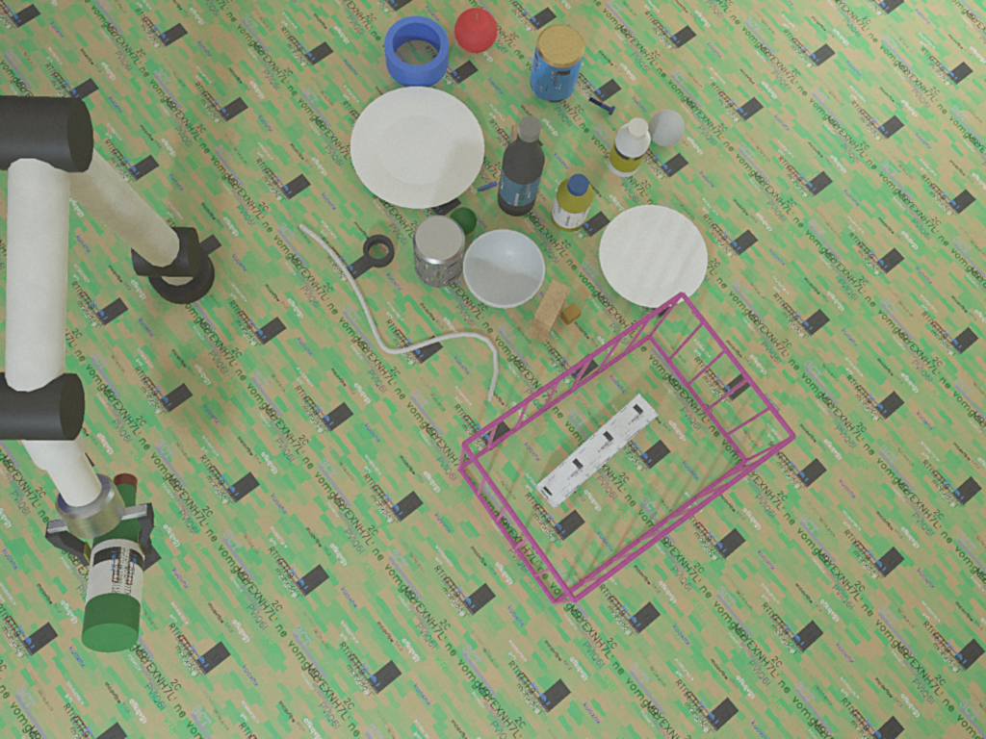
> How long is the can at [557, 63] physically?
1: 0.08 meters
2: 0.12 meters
2: 0.12 meters
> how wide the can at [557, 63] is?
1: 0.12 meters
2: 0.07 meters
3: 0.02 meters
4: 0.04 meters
2: 0.07 meters
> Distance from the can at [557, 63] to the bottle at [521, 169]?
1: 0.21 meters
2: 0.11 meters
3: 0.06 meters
1: 0.21 meters
